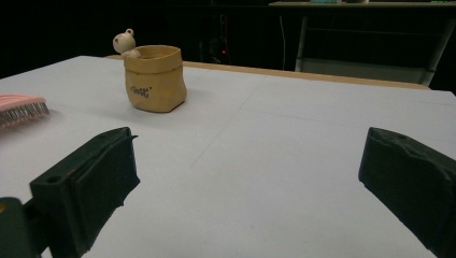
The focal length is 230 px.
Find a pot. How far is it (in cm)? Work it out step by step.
Position in the image: (154, 77)
Opposite edges: (124, 77), (182, 61)
Apparent span = √((182 − 124)² + (77 − 61)²) = 60 px
Real span ≈ 8.2 cm
Depth = focal length × real span ÷ apparent span = 230 × 8.2 ÷ 60 = 31.4 cm
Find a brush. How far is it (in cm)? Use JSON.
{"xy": [22, 110], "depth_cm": 30.3}
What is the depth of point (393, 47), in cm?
141.9
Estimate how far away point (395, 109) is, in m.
0.314
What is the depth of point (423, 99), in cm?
33.6
